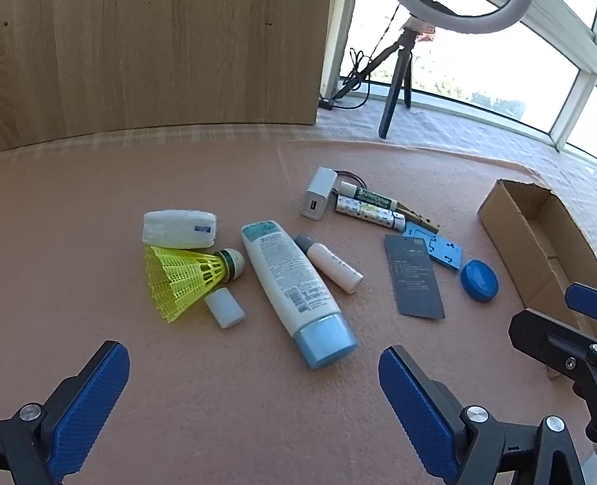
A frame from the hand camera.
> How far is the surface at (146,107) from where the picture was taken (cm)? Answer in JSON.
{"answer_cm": 38.9}
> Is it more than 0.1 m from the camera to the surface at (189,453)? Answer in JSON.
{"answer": true}
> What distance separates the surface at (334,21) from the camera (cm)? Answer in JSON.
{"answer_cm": 44.9}
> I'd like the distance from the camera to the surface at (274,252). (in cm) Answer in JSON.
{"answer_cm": 27.0}
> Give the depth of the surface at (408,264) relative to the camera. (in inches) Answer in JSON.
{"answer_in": 12.6}
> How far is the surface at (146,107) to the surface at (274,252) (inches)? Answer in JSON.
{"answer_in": 12.0}
